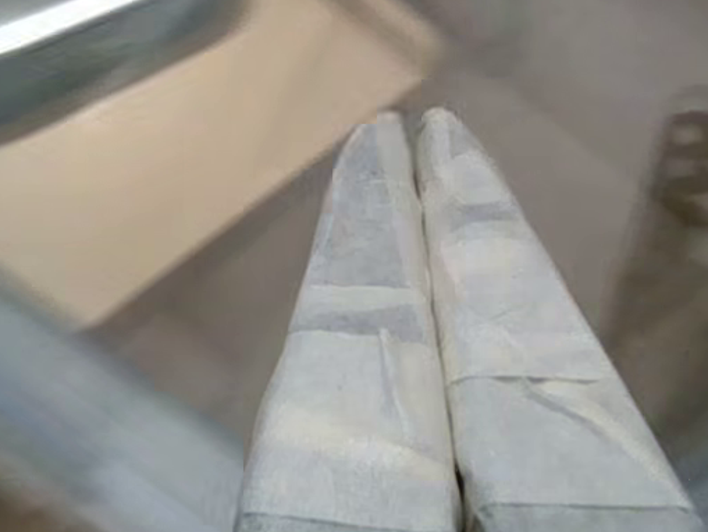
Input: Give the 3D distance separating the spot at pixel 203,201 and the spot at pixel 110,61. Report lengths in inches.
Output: 4.2
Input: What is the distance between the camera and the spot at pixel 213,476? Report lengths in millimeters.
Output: 373
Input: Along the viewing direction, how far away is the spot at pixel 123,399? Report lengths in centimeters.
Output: 37.7
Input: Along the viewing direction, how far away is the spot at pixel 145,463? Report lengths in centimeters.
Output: 36.5
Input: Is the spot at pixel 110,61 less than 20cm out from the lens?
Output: no
